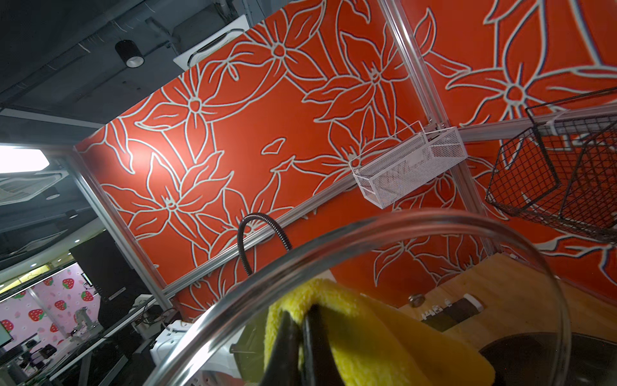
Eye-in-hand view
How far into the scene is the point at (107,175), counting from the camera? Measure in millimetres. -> 670 mm
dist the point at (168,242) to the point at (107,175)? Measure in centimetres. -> 26.6 cm
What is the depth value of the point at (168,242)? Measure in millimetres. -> 707 mm
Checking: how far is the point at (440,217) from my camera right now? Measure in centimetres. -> 9.8 cm
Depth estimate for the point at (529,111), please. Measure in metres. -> 0.440 m
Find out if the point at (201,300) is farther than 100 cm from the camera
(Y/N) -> N
